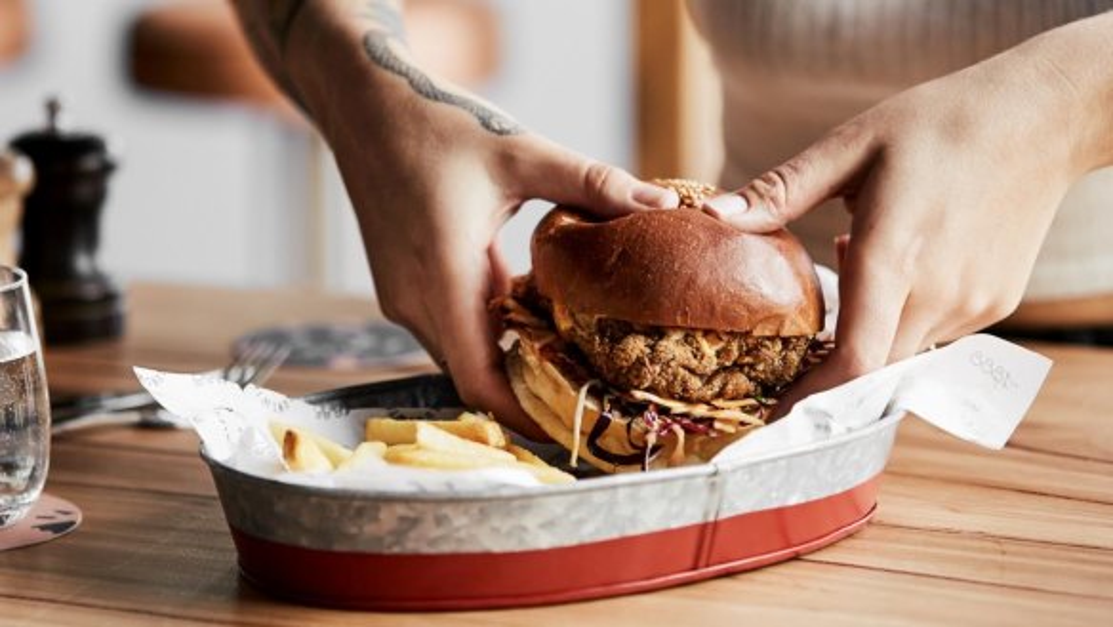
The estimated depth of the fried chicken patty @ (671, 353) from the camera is 104.0 cm.
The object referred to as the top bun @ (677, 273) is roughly 10.9 cm long.
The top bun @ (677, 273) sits 103.2 cm from the camera.
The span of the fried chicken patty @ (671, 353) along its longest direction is 10.9 cm.
